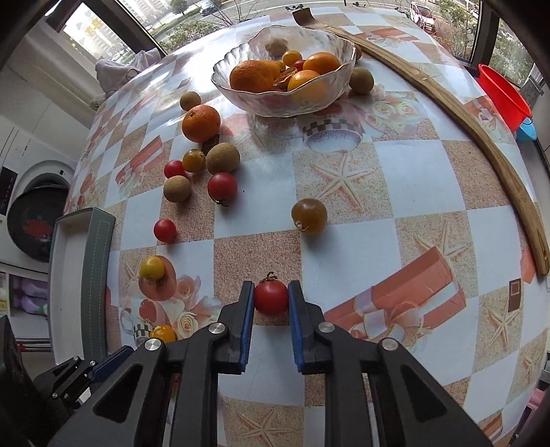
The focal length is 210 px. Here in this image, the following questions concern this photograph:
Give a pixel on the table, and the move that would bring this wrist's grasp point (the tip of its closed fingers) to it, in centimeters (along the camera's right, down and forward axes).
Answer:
(412, 179), offset (10.2, -7.7, -0.5)

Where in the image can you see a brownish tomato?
(309,215)

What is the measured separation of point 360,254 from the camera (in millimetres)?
126

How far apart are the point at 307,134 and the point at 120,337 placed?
279 millimetres

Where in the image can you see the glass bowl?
[240,93]

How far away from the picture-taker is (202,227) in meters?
0.166

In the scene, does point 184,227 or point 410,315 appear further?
point 184,227

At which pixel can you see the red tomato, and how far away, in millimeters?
[271, 298], 110 millimeters

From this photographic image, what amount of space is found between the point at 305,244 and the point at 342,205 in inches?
1.46

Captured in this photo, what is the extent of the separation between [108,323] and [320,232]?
0.837ft

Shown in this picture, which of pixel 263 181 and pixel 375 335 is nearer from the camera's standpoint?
pixel 375 335

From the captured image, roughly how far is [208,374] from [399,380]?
60mm

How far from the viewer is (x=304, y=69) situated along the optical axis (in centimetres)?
14.4

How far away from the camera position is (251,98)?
0.429 ft

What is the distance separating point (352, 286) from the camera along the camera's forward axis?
0.123m

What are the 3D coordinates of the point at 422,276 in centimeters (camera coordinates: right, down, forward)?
(9.9, 2.7, 10.9)

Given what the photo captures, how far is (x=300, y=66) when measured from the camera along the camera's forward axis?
155 mm

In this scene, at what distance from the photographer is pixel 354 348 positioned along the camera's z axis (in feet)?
0.207

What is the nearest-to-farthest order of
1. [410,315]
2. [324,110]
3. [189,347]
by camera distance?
1. [189,347]
2. [410,315]
3. [324,110]

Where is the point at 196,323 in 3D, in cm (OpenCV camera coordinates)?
(-5.7, 6.9, 14.8)

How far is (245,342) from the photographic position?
0.073 metres
